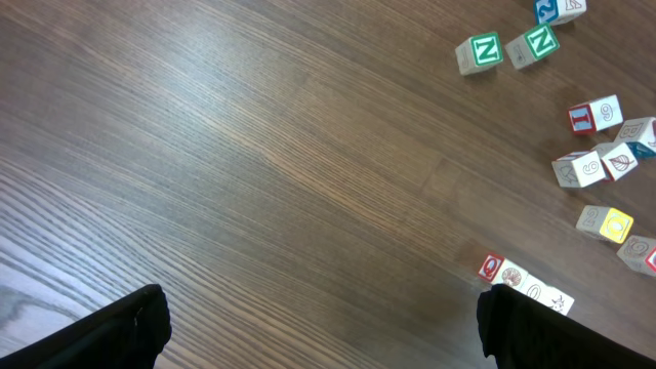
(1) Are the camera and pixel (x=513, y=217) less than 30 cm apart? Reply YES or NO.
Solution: NO
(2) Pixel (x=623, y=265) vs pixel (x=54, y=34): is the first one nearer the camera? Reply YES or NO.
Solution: NO
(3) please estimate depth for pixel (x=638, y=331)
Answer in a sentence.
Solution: Pixel (x=638, y=331) has a depth from the camera of 37.8 cm.
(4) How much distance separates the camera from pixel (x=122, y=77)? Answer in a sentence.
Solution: Judging by eye, pixel (x=122, y=77) is 32.3 cm from the camera.
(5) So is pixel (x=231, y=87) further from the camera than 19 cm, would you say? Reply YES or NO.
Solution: YES
